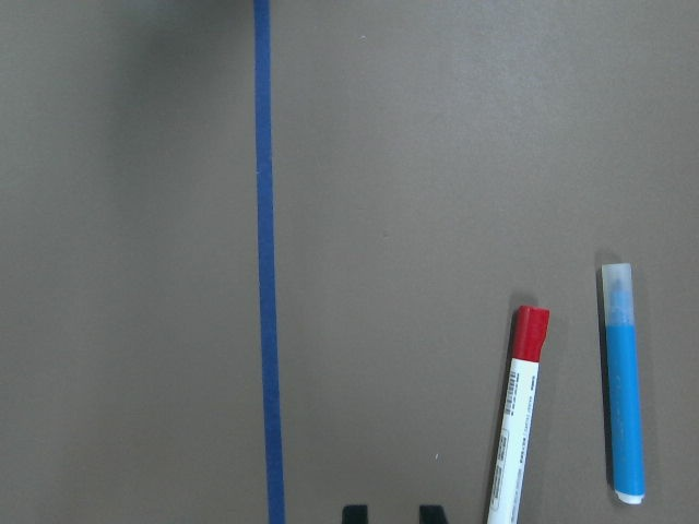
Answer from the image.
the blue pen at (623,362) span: 5 inches
